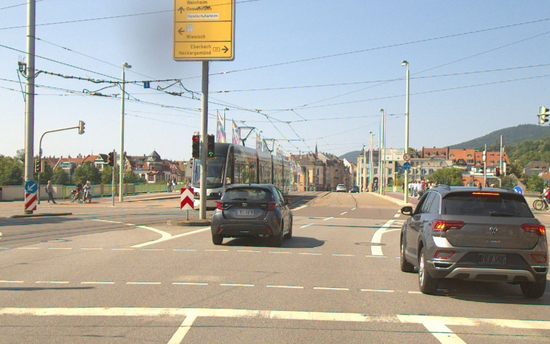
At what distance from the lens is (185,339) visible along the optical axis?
678cm

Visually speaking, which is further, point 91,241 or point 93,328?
point 91,241

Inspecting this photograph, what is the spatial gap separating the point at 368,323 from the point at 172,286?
12.3ft

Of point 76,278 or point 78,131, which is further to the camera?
point 78,131

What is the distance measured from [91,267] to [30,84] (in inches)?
875

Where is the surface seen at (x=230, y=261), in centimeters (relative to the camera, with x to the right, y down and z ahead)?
(-84, 164, 1323)

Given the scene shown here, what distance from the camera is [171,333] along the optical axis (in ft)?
23.2

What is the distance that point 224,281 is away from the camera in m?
10.8

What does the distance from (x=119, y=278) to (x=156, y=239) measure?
7.95 metres

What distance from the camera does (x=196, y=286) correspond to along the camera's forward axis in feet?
33.7

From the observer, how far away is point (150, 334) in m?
7.01

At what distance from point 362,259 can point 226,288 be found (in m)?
5.20

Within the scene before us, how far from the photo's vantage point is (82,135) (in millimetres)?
48972

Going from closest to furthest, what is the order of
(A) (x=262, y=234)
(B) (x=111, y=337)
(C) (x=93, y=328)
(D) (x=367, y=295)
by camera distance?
(B) (x=111, y=337), (C) (x=93, y=328), (D) (x=367, y=295), (A) (x=262, y=234)

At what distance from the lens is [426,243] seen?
10.1m

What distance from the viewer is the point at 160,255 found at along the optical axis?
14.4m

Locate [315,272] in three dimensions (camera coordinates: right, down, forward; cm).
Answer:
(71, 167, 1207)

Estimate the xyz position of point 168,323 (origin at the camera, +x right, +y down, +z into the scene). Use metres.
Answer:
(-1.16, 1.58, 7.58)

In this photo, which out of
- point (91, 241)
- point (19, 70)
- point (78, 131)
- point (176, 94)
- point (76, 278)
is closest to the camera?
point (76, 278)

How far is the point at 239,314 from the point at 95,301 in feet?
6.85

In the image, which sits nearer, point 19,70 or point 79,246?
point 79,246

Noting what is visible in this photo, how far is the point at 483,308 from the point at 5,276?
24.9 ft

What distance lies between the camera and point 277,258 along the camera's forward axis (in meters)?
14.4
